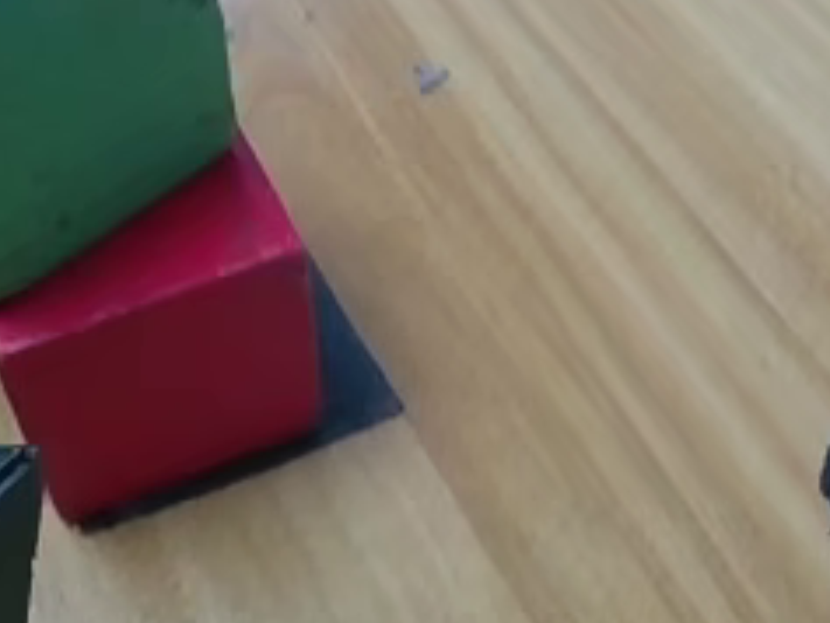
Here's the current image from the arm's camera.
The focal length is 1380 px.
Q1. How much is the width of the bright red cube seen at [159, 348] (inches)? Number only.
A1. 1.6

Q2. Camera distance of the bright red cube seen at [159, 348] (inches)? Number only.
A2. 6.6

